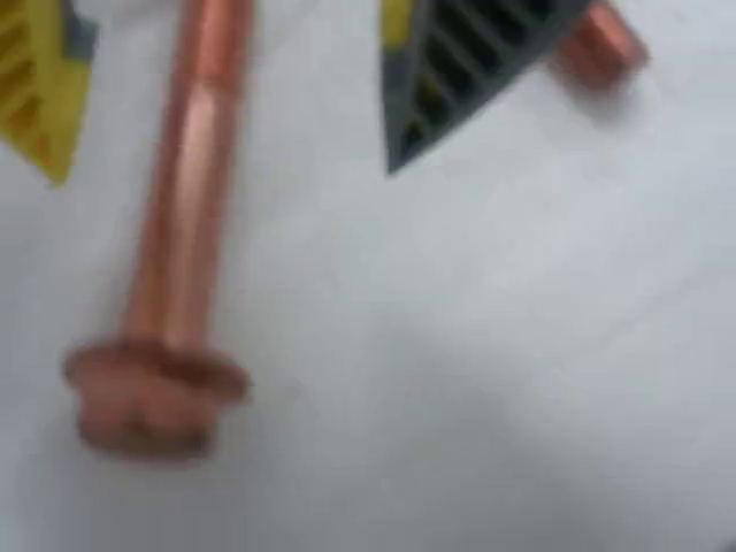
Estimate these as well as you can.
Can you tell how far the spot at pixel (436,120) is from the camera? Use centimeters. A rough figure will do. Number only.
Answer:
9
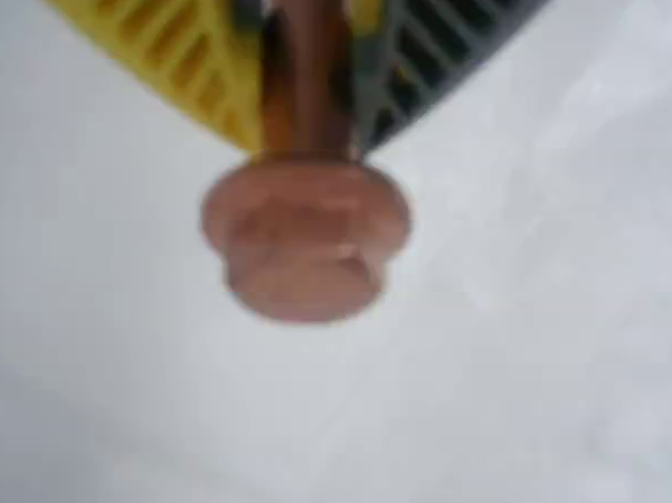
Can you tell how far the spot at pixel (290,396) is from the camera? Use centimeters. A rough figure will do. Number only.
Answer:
23
